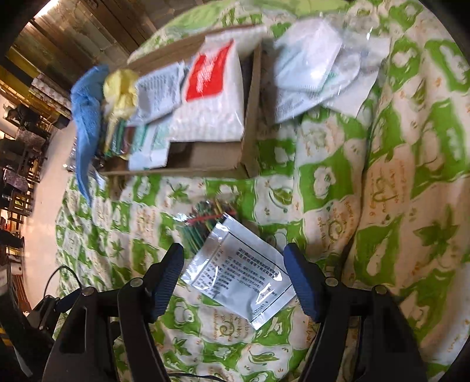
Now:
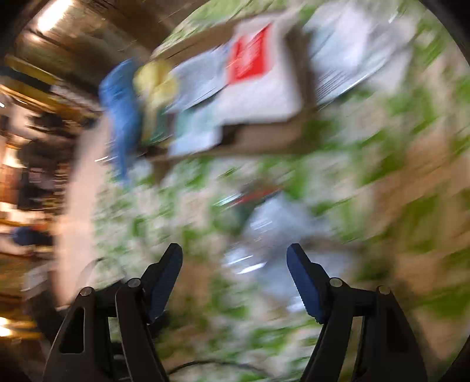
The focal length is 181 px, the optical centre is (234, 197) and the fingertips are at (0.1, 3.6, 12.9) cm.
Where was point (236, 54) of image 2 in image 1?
[196, 70]
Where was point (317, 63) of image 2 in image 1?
[281, 81]
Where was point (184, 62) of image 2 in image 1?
[150, 74]
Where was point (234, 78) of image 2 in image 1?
[191, 96]
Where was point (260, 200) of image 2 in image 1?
[211, 218]
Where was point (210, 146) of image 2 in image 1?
[161, 164]
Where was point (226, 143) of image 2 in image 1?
[178, 160]
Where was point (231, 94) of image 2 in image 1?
[186, 112]
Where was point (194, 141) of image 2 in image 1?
[147, 158]
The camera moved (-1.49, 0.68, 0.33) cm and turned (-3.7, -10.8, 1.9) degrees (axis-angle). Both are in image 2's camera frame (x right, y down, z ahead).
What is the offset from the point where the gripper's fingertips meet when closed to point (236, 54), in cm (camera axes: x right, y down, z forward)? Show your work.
Match in image 1: (196, 70)
Lens distortion: too large to triangulate
Depth ≈ 12.4 cm
Right of the camera ≈ 0.2 cm
Down from the camera ≈ -12.8 cm
Offset = (right, down, depth) − fingertips = (0.2, -12.8, 12.4) − (0.1, 3.6, 12.9) = (0.1, -16.4, -0.5) cm
Between the fingers? no
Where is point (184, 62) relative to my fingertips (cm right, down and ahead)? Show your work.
Match in image 1: (150, 74)
Lens distortion: too large to triangulate
Depth ≈ 17.2 cm
Right of the camera ≈ -6.1 cm
Down from the camera ≈ -16.7 cm
Offset = (right, down, depth) − fingertips = (-6.1, -16.7, 17.2) − (0.1, 3.6, 12.9) = (-6.2, -20.3, 4.3) cm
Between the fingers? no
